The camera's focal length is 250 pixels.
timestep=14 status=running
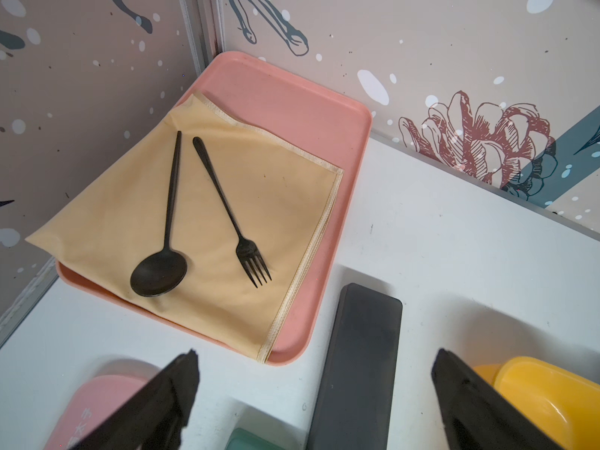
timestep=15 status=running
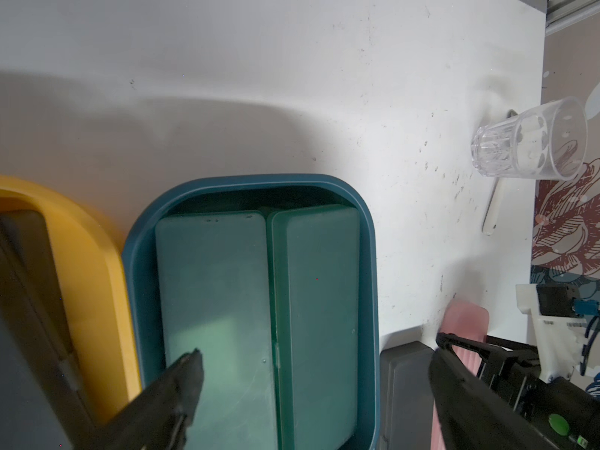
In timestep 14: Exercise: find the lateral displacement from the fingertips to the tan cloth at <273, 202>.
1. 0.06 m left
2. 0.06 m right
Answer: 1
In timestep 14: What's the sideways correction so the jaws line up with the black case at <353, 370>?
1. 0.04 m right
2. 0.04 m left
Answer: 1
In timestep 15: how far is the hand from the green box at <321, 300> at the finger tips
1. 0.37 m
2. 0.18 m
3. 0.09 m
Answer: 3
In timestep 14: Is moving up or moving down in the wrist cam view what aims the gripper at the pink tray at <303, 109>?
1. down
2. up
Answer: 2
